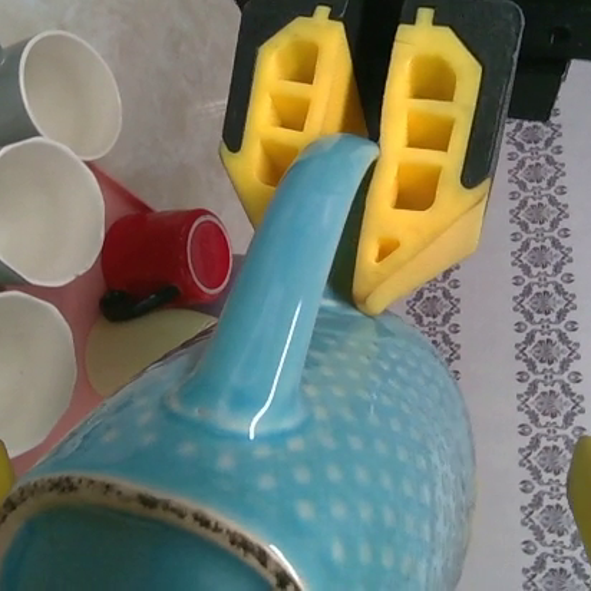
If the red mug at (x=164, y=257) were turned to face toward the white mug at (x=10, y=214), which way would it face in the image, left or right? -> left
For the shortest reach from an image edge to the red mug at (x=164, y=257), should the arm enter from the right or left edge? -> left
Is the grey-handled mug at (x=49, y=88) more or less of a hazard to an arm working on the right side of the view than to one on the left? -> less
